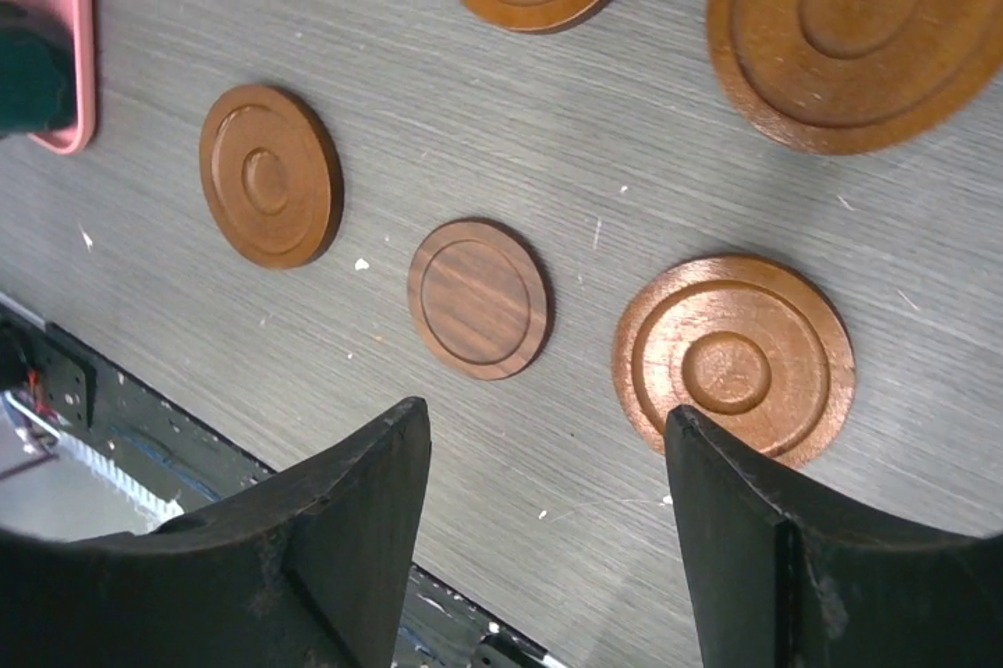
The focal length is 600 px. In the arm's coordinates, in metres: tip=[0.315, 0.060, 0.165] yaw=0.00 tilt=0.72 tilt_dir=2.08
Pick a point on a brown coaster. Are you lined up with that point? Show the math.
Brown coaster: at (272, 181)
Going straight down, the gripper lands at: (676, 305)
Error right in the picture ≈ -0.252 m
Error up in the picture ≈ 0.057 m
Picture right, in the arm's axes = (cos(yaw), sin(yaw)) = (cos(0.00), sin(0.00)) = (1.000, 0.000)
Picture up, in the arm's axes = (-sin(yaw), cos(yaw)) = (0.000, 1.000)
Move = error right × picture right + error up × picture up = -0.252 × (1.000, 0.000) + 0.057 × (0.000, 1.000) = (-0.252, 0.057) m
New position = tip + move = (0.315, 0.060) + (-0.252, 0.057) = (0.063, 0.117) m
Length of the move = √((-0.252)² + 0.057²) = 0.258 m
Lined up (within 0.02 m)? 0.258 ≥ 0.02, so no
